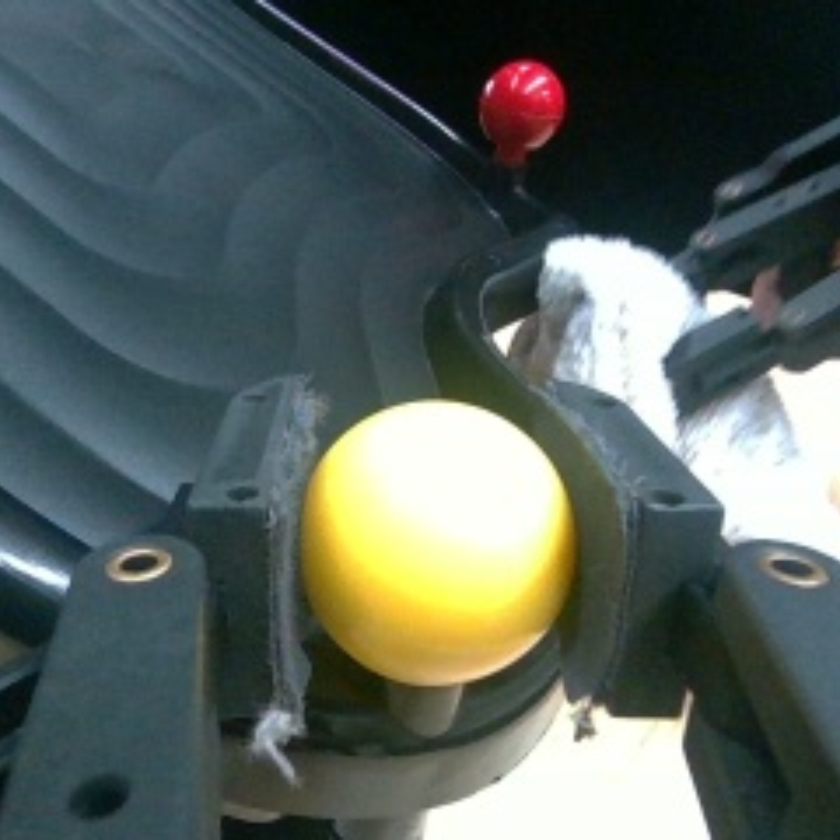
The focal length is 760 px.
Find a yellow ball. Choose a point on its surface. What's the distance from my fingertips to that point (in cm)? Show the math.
Where the fingertips would meet: at (414, 471), depth: about 11.4 cm
Yellow ball: at (439, 530), depth: about 8.4 cm
Ahead = object depth - fingertip depth = 8.4 - 11.4 = -3.0 cm
Right of the fingertips: about 0.0 cm
Down from the fingertips: about 0.5 cm
Total distance = sqrt(ahead^2 + right^2 + down^2) = sqrt((-3.0)^2 + 0.0^2 + 0.5^2) = 3.0 cm
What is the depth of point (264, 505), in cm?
7.7
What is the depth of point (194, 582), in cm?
7.1
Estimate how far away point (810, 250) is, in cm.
23.9
